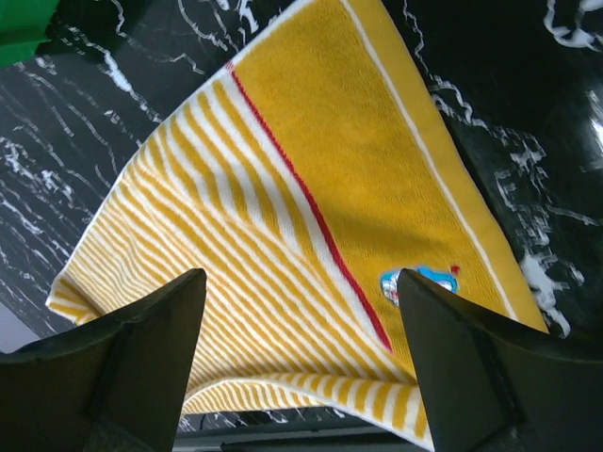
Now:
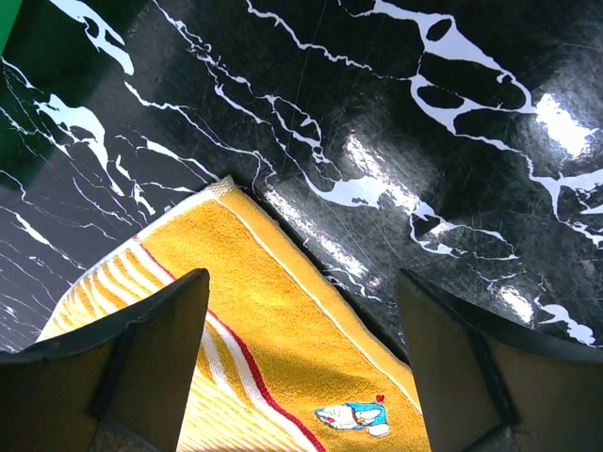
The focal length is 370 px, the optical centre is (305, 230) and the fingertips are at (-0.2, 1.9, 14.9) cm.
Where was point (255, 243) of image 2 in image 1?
[363, 51]
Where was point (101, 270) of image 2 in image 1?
[181, 113]
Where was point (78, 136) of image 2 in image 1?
out of view
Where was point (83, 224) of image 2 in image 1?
[174, 57]
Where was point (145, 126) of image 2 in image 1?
out of view
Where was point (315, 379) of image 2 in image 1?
[388, 241]
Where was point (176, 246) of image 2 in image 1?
[274, 63]
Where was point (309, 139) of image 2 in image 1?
out of view
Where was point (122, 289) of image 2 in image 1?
[199, 134]
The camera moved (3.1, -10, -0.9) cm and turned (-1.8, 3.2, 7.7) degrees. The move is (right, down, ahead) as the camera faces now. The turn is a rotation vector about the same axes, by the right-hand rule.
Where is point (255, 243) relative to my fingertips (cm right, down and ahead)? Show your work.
Same point in image 1: (363, 51)
Lens distortion: small
With the camera's turn undone = (363, 51) rotated by (1.8, -3.2, -7.7) degrees = (317, 33)
Parallax in y = 33 - 243 = -210 px
Pixels from centre = 33 - 230 = -197 px
Depth = (focal length × move down - pixels from centre × move ahead) / parallax = (370 × (-10) - (-197) × (-0.9)) / (-210) = (-3700 - 177.3) / (-210) = -3877.3 / (-210) = 18.5 cm
Right of the camera = (x - centre x) × depth / focal length = (255 - 305) × 18.5 / 370 = -2.5 cm
Down from the camera = (y - centre y) × depth / focal length = (243 - 230) × 18.5 / 370 = 0.7 cm
From the fingertips = (right, down, depth) - fingertips = (-2.5, 0.7, 18.5) - (-0.2, 1.9, 14.9) = (-2.3, -1.2, 3.6) cm
Would the fingertips close on that exact spot? no
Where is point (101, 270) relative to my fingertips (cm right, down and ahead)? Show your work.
Same point in image 1: (181, 113)
Lens distortion: small
With the camera's turn undone = (181, 113) rotated by (1.8, -3.2, -7.7) degrees = (140, 117)
Parallax in y = 117 - 270 = -153 px
Pixels from centre = 117 - 230 = -113 px
Depth = (focal length × move down - pixels from centre × move ahead) / parallax = (370 × (-10) - (-113) × (-0.9)) / (-153) = (-3700 - 101.7) / (-153) = -3801.7 / (-153) = 24.8 cm
Right of the camera ≈ -13.8 cm
Down from the camera ≈ 2.8 cm
From the fingertips = (right, down, depth) - fingertips = (-13.8, 2.8, 24.8) - (-0.2, 1.9, 14.9) = (-13.6, 0.9, 9.9) cm
Would the fingertips close on that exact spot? no
